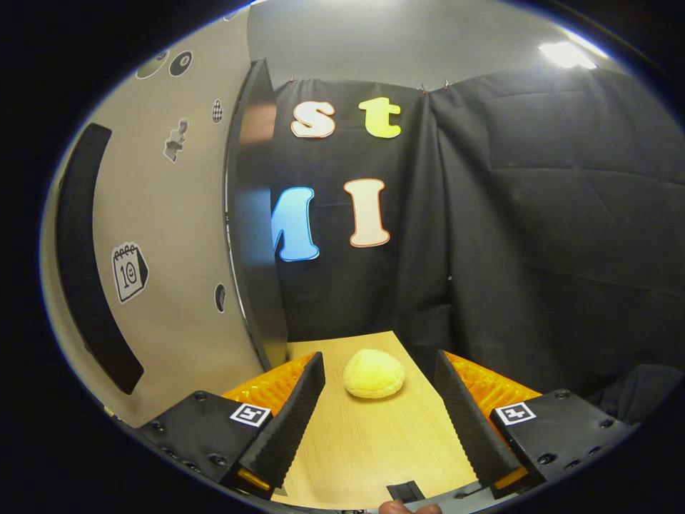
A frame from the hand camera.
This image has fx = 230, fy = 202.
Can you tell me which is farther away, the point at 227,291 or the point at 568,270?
Of the point at 227,291 and the point at 568,270, the more remote from the camera is the point at 568,270.
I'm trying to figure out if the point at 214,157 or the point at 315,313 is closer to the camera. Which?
The nearer to the camera, of the point at 214,157 and the point at 315,313, is the point at 214,157.
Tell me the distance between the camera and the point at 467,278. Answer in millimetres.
In this image, the depth of the point at 467,278 is roughly 772 mm.
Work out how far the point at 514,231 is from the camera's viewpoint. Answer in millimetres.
From the viewpoint of this photo, the point at 514,231 is 613 mm away.
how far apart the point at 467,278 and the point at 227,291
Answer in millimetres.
Measured point to point, the point at 467,278 and the point at 227,291 are 798 mm apart.
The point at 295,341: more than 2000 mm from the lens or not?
No
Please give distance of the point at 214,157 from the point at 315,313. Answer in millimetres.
Between the point at 214,157 and the point at 315,313, the distance is 762 mm.
